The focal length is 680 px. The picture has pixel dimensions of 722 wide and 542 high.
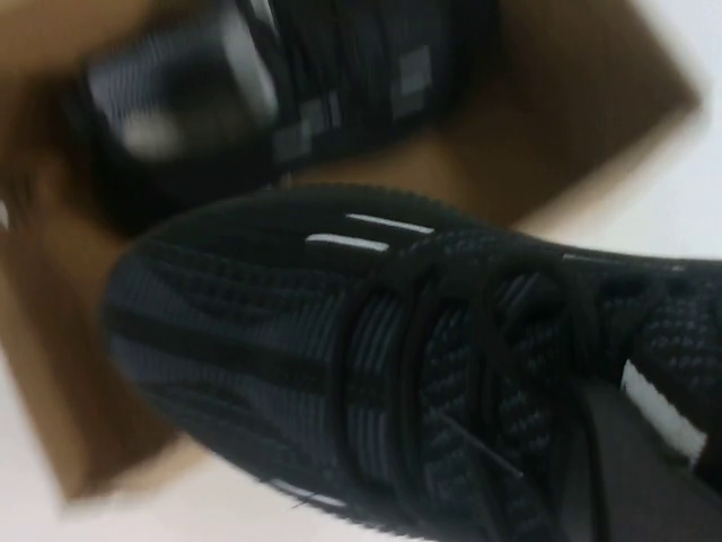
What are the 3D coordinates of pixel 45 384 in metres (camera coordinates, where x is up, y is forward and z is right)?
(-0.047, 0.308, -0.139)

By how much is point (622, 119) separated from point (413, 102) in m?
0.108

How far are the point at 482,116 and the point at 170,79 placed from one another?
7.54 inches

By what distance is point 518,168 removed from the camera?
1.352 ft

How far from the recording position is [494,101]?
426 mm

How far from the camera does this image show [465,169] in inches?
16.29

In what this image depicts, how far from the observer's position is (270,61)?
0.324 metres

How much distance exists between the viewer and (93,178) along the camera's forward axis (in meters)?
0.384

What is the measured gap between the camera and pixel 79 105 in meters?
0.357

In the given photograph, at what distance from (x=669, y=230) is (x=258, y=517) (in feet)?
1.009

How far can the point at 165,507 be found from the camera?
386 mm

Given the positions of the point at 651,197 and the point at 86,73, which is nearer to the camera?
the point at 86,73

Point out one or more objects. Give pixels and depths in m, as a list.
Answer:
- box [588, 103]: 0.366 m

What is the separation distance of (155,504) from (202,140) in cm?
20.4

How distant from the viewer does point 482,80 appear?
42.0 cm

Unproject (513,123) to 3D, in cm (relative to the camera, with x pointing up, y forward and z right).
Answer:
(9.7, 42.2, 9.7)
